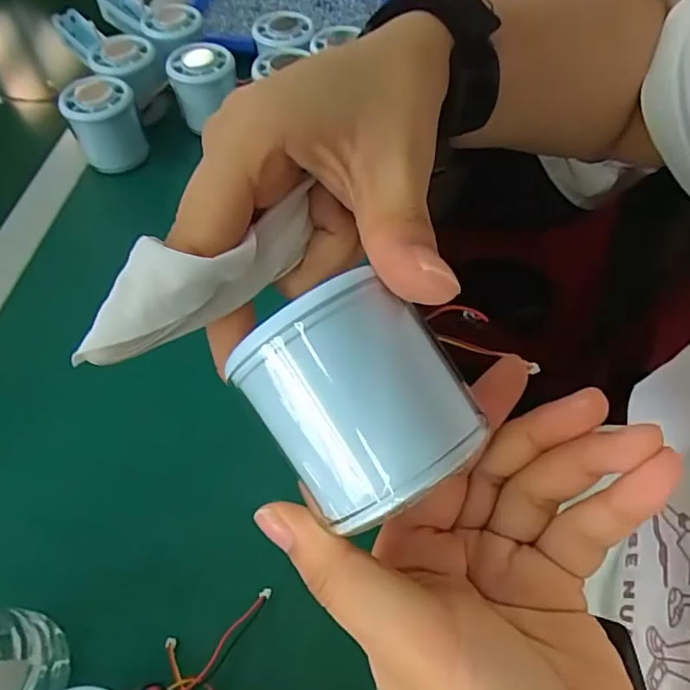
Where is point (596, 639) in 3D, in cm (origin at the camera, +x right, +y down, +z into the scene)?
(7.8, 9.1, 16.8)

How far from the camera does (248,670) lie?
0.892ft

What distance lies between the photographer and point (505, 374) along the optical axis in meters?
0.18

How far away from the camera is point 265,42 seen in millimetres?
494

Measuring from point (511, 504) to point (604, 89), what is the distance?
9.50 inches

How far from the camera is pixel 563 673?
159mm

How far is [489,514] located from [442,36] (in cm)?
17.2

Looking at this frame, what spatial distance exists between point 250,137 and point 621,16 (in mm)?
248

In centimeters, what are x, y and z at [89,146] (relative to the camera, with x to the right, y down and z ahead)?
(-21.6, -16.8, 45.9)

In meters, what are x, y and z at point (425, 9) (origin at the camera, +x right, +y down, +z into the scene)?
(0.029, -0.123, 0.199)

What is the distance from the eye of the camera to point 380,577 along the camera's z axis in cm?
14.4

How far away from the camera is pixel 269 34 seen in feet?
1.63

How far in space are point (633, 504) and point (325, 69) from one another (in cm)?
15.9

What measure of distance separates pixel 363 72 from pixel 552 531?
0.16m

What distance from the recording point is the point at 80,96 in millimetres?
448

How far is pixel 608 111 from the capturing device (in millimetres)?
307

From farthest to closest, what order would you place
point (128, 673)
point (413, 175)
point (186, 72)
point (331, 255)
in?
point (186, 72) → point (128, 673) → point (331, 255) → point (413, 175)

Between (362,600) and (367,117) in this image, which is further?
(367,117)

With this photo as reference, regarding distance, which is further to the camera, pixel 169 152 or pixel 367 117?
pixel 169 152

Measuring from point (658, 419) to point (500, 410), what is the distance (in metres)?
0.21

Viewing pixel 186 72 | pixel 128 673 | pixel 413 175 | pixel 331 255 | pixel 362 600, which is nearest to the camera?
pixel 362 600

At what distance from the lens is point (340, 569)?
145 millimetres

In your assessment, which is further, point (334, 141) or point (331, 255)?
point (331, 255)
